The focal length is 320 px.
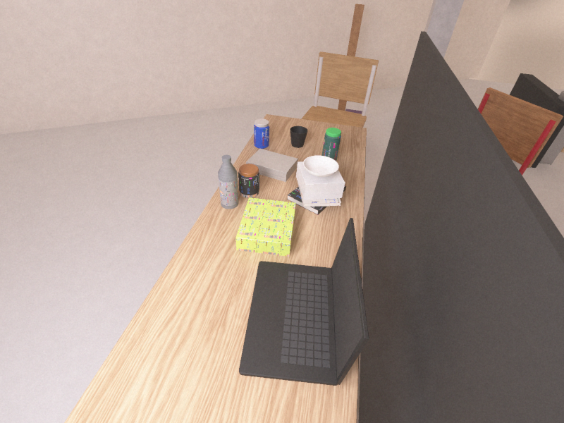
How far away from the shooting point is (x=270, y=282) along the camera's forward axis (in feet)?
2.91

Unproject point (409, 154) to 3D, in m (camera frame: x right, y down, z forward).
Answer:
(0.483, -0.217, 1.196)

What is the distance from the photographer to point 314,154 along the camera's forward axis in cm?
147.4

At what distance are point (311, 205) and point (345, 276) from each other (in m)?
0.43

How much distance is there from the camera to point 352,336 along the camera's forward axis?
24.70 inches

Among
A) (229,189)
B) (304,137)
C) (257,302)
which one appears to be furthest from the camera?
(304,137)

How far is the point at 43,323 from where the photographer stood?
4.893 ft

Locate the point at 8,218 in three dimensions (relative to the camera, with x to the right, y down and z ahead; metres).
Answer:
(-1.740, 0.043, 2.020)

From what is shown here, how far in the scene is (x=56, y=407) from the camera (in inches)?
48.40

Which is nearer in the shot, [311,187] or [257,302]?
[257,302]

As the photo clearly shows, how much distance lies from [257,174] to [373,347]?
31.33 inches

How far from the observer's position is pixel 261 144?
4.806 feet

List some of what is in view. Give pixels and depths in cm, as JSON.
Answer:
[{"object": "bowl", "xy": [321, 166], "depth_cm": 119.1}, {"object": "jar", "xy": [249, 180], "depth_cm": 113.6}, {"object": "box", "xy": [266, 227], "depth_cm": 99.3}]

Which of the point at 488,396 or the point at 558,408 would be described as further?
the point at 488,396

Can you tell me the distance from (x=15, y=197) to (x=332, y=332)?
2.43m

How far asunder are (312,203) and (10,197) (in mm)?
2238

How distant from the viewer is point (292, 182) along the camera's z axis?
4.216 ft

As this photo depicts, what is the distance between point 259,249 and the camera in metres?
0.97
